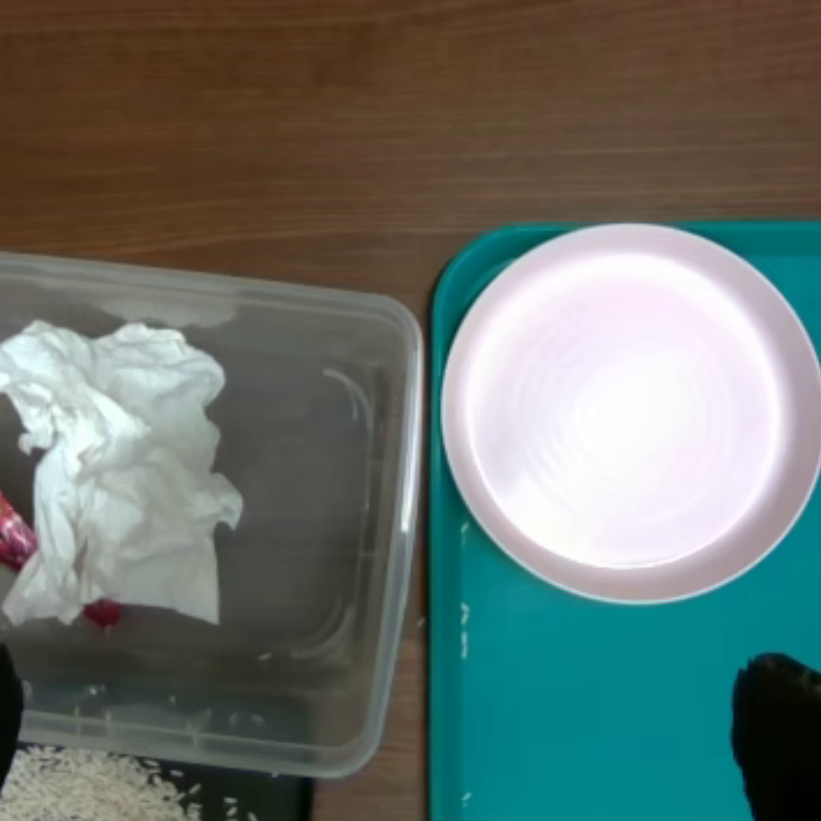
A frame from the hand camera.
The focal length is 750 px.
(1) The direction from the tissue to the teal tray @ (580, 702) in the image: down or up?
Solution: down
(2) relative to the teal tray @ (580, 702), is the plate @ (637, 411) down or up in the photo
Solution: up
(3) Would moving the tissue left or right bring it to the horizontal centre of the image?
Solution: right
